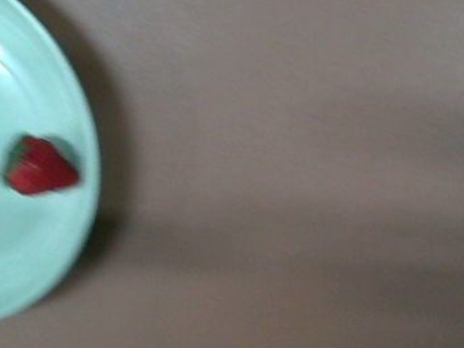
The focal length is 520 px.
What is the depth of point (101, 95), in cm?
27.9
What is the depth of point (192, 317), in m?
0.313
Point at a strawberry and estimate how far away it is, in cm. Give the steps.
Pixel: (37, 167)
Edges: (12, 145), (56, 189)
Apparent size = sqrt((56 - 12)**2 + (189 - 145)**2) = 62 px
True size ~ 3.0 cm
Depth = focal length * true size / apparent size = 520 * 3.0 / 62 = 25.2 cm
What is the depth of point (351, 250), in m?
0.297
